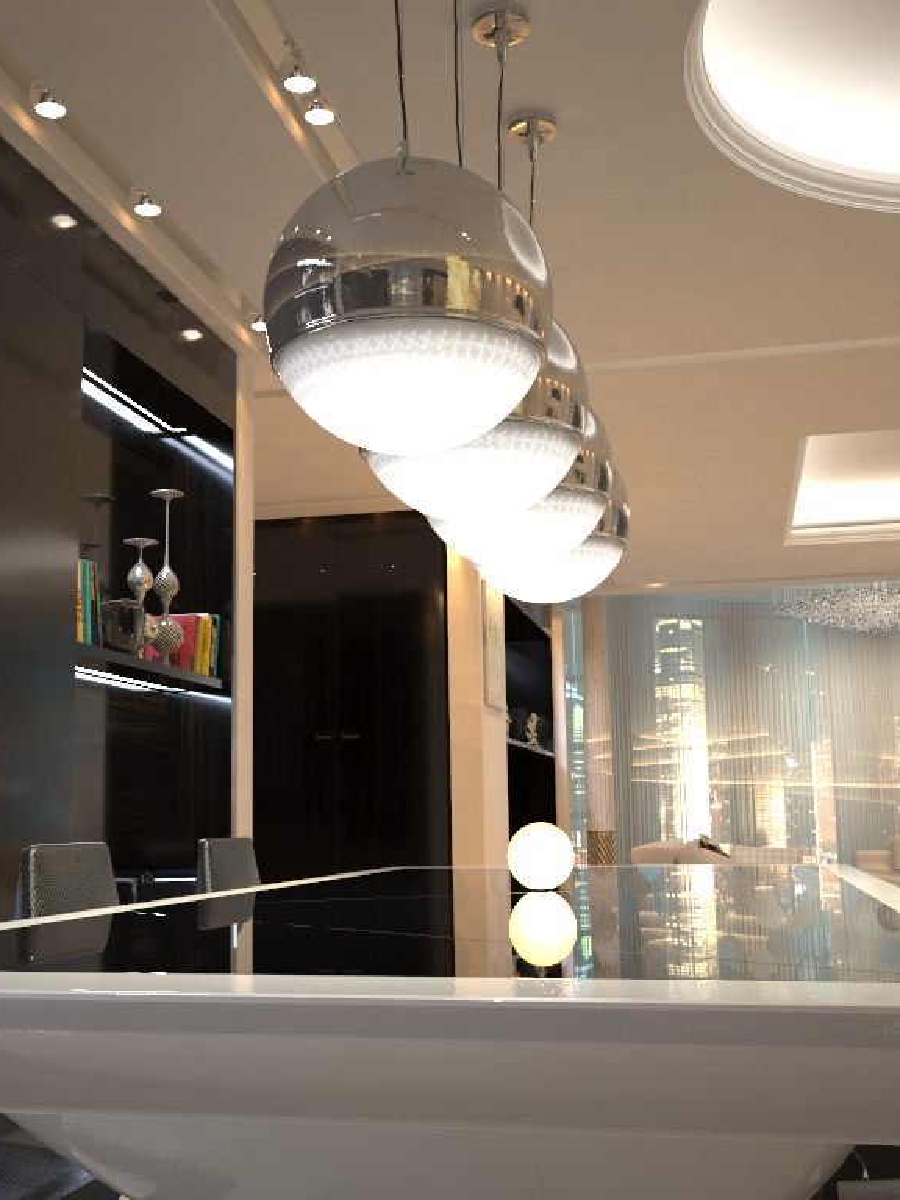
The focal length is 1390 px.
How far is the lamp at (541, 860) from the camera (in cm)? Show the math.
Endpoints: (541, 821), (541, 890)
Actual size ≈ 13.1 cm
Size in pixels = 890 - 821 = 69 px
Distance = focal length * actual size / size in pixels = 1390 * 13.1 / 69 = 263.9 cm
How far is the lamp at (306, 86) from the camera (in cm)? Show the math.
Endpoints: (290, 46), (335, 120)
Actual size ≈ 21.6 cm
Size in pixels = sqrt((335 - 290)^2 + (120 - 46)^2) = 87 px
Distance = focal length * actual size / size in pixels = 1390 * 21.6 / 87 = 345.1 cm
